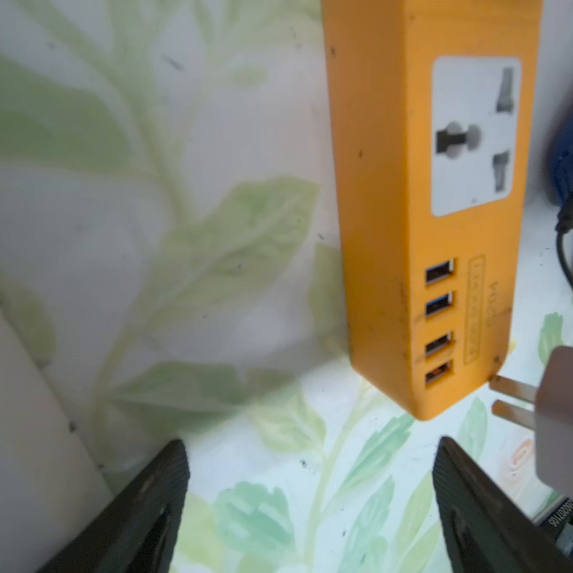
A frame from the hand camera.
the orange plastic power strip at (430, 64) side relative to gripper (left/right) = right
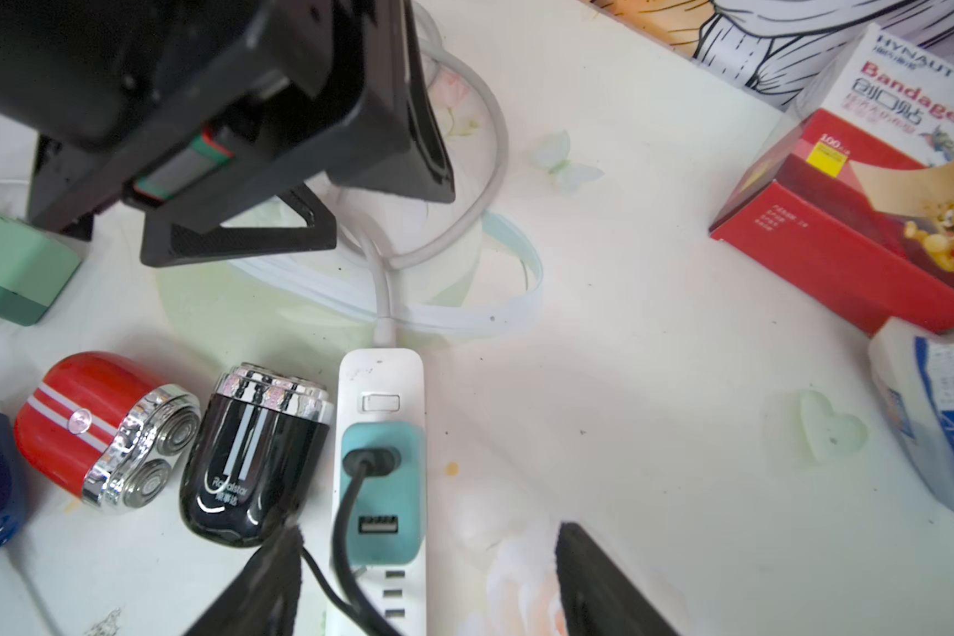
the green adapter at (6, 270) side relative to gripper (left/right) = left
